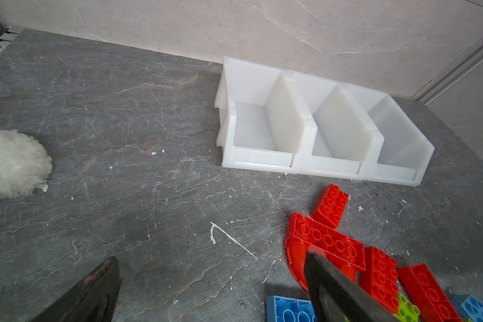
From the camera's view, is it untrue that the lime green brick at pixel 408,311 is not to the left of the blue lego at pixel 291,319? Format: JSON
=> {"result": "no"}
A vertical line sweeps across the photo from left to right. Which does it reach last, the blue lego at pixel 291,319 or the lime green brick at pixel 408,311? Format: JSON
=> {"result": "the lime green brick"}
